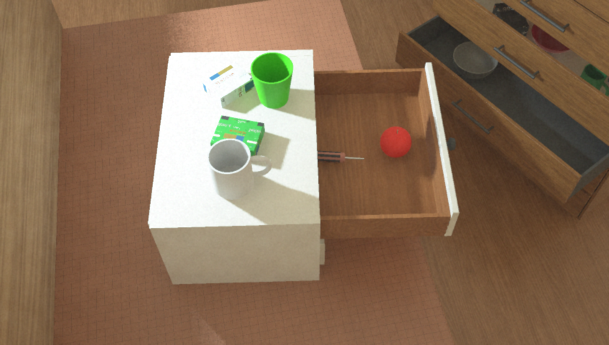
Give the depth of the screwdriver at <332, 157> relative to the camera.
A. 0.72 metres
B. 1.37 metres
B
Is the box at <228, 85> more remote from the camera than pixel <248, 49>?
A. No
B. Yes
A
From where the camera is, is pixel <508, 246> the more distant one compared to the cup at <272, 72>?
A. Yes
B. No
A
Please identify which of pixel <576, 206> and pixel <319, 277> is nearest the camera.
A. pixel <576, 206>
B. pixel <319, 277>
B
